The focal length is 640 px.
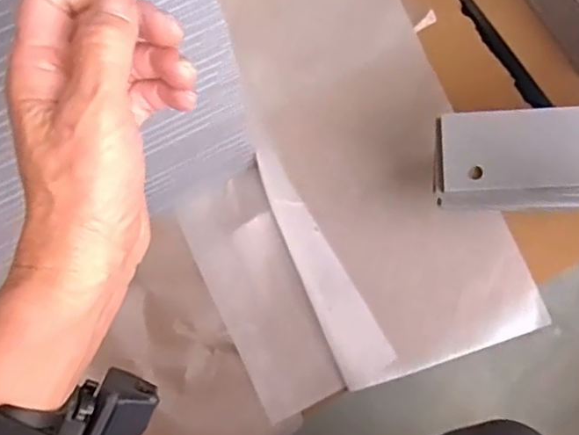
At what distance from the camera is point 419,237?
2.424 feet

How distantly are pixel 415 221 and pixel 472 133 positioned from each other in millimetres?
162

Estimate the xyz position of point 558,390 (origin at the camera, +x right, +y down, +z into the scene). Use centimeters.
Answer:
(34.7, 22.3, 80.2)

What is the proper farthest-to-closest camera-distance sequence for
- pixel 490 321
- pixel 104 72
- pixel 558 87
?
pixel 558 87
pixel 490 321
pixel 104 72

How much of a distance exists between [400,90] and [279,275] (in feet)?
0.919

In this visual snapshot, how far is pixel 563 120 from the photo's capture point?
596 mm

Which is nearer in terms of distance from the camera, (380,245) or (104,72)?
(104,72)

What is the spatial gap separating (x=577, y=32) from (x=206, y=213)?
0.520 m

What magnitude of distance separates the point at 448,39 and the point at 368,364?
1.401ft

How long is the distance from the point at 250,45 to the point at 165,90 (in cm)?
51.7

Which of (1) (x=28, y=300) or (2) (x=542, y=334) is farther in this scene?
(2) (x=542, y=334)

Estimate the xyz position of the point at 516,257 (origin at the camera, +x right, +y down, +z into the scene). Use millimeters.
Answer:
(260, 45, 713)

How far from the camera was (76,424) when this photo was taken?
322mm

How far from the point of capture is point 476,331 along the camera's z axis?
70.7cm

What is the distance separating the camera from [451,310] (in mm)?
718

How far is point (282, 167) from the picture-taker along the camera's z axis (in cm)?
76.0

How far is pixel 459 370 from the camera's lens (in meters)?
0.751

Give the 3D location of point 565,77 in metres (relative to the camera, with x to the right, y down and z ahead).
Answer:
(0.354, -0.179, 0.790)

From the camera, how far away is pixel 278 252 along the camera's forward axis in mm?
730

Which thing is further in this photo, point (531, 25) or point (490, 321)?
point (531, 25)

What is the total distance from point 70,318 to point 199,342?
423 mm

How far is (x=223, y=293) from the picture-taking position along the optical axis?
724 millimetres

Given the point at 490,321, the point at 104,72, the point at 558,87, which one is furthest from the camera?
the point at 558,87
